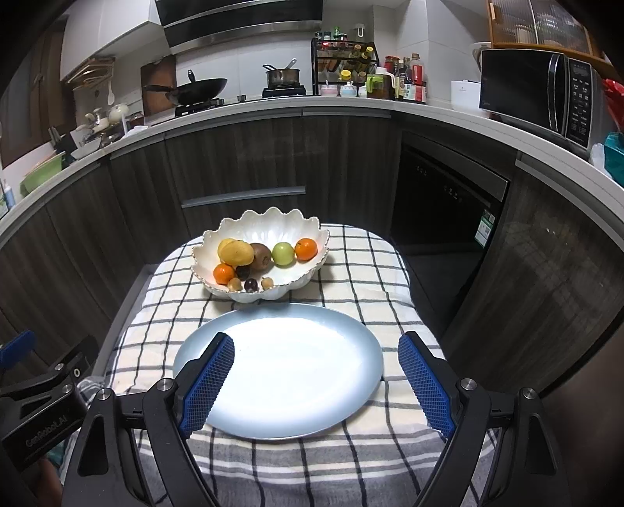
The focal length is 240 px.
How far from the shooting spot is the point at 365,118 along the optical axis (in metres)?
0.823

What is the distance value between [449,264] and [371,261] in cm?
31.2

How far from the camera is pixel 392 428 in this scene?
0.842 feet

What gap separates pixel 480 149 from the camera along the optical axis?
16.61 inches

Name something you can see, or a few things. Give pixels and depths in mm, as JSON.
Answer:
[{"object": "green fruit", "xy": [282, 253], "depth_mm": 490}, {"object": "pale blue plate", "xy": [280, 370], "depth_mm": 332}, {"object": "kiwi", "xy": [261, 255], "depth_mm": 474}, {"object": "mango", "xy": [236, 251], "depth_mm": 444}, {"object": "checked cloth", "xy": [351, 280], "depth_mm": 482}]

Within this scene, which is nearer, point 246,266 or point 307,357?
point 307,357

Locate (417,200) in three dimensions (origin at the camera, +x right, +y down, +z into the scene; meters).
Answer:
(0.379, -0.256, 0.820)

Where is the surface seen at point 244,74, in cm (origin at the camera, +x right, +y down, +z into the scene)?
(-42.7, -116.8, 104.8)

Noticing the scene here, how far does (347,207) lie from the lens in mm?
1088

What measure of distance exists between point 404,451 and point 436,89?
48.86 inches

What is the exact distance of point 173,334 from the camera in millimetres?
379

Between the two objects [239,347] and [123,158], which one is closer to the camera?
[239,347]

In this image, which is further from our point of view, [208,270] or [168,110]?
[168,110]

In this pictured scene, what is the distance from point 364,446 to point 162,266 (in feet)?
1.950

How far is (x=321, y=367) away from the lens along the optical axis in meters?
0.334

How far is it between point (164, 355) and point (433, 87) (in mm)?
1312

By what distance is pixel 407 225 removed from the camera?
0.937 m

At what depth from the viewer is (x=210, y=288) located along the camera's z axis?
15.15 inches
